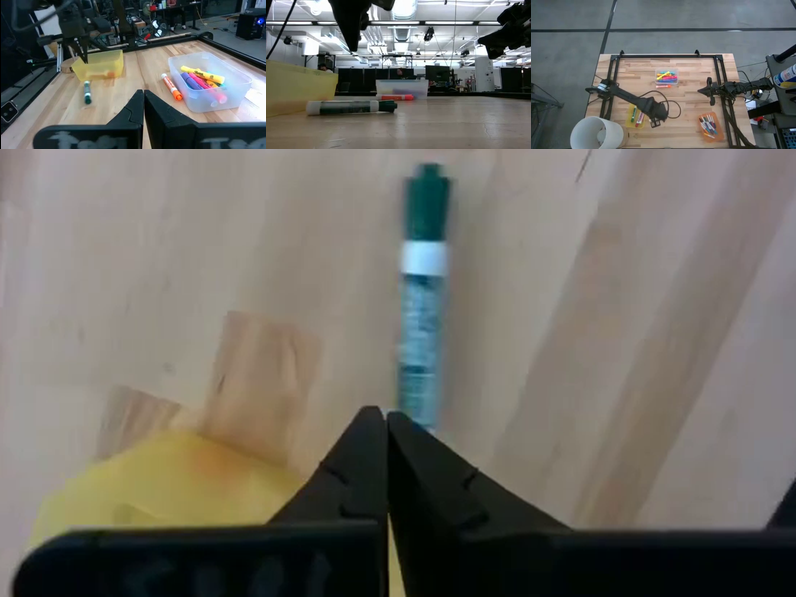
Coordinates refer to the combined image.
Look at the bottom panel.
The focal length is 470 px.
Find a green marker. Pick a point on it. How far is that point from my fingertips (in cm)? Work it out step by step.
Where the fingertips would meet: at (390, 431), depth ≈ 11.0 cm
Green marker: at (423, 301), depth ≈ 18.7 cm
Forward = object depth - fingertip depth = 18.7 - 11.0 = 7.7 cm
Right of the fingertips ≈ 2.0 cm
Down from the fingertips ≈ -3.8 cm
Distance = √(forward² + right² + down²) = √(7.7² + 2.0² + (-3.8)²) = 8.8 cm
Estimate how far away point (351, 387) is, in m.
0.211
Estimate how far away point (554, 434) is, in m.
0.219
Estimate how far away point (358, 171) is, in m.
0.186
